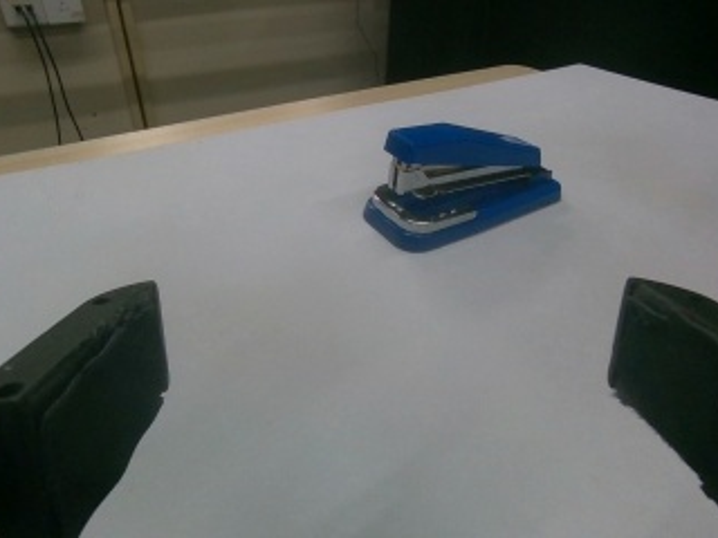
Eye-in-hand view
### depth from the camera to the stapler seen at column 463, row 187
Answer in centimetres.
29.6 centimetres

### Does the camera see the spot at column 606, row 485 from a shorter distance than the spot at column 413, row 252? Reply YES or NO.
YES

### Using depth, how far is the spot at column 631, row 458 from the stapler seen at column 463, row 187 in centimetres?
16.9 centimetres

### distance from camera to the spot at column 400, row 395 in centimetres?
20.0 centimetres

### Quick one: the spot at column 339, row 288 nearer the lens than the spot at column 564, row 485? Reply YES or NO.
NO

